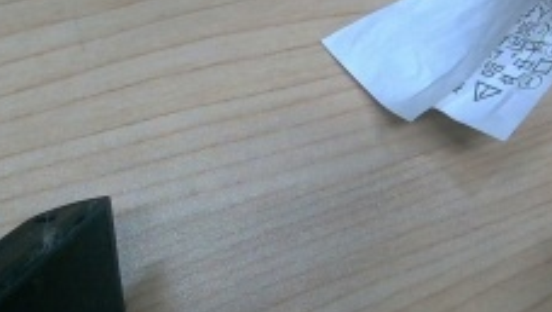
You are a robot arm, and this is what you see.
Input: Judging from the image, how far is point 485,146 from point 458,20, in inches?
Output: That's roughly 1.3 inches.
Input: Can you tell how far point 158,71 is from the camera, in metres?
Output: It's about 0.125 metres away.
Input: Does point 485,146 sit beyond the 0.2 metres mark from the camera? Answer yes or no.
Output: no
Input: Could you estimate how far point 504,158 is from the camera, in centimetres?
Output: Approximately 10.7 centimetres.
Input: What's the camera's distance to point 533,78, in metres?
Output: I'd say 0.101 metres.
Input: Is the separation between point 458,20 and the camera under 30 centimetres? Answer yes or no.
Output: yes
